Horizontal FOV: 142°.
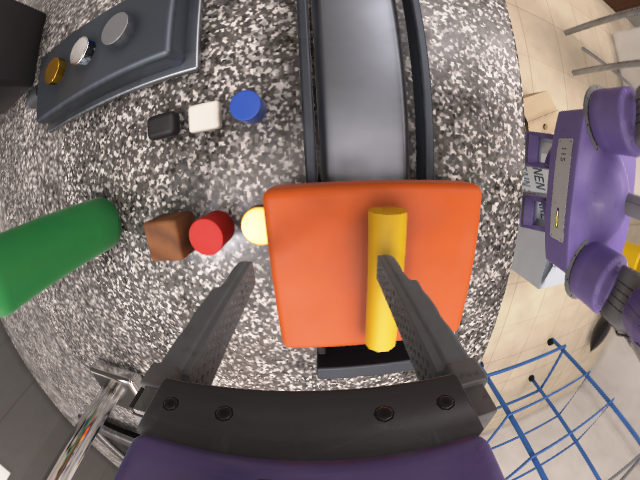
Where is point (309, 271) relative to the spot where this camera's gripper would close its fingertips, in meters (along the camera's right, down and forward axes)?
(-0.005, 0.005, 0.034)

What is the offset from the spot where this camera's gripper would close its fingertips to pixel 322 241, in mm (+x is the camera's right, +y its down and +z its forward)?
(5, -18, 26)

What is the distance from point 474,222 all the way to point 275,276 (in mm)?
171

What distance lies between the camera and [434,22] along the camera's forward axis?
7.63 inches

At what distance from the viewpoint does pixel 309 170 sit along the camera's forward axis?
0.211m

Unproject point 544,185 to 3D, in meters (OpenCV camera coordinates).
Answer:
(1.091, -0.265, 0.899)

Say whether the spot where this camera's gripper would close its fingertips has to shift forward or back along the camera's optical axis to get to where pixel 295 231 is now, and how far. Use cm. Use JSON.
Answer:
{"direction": "forward", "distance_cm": 2.3}

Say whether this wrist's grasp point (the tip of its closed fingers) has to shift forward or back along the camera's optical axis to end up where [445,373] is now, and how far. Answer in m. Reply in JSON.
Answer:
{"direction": "back", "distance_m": 0.100}

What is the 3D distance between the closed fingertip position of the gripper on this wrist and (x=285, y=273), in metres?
0.043

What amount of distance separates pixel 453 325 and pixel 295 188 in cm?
19.7

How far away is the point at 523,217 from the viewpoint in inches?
22.78

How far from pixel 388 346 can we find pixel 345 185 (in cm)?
13.4

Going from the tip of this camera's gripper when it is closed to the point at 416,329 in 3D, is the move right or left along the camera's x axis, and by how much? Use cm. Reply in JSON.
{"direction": "right", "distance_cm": 4.0}

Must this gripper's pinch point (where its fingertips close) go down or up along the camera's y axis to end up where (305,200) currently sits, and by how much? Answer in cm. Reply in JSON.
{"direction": "up", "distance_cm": 4.8}

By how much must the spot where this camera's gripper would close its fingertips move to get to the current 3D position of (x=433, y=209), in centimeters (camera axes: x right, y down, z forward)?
(9.1, -4.3, 1.8)

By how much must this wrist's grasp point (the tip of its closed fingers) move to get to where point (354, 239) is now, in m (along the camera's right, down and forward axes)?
(0.029, -0.020, 0.026)

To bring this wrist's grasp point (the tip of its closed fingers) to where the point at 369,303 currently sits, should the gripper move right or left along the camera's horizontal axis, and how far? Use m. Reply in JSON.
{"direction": "right", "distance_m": 0.041}

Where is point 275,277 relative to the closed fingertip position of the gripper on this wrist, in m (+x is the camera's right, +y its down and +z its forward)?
(-0.033, 0.011, 0.037)

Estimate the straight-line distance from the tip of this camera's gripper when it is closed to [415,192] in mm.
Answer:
94

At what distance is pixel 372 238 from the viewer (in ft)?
0.570
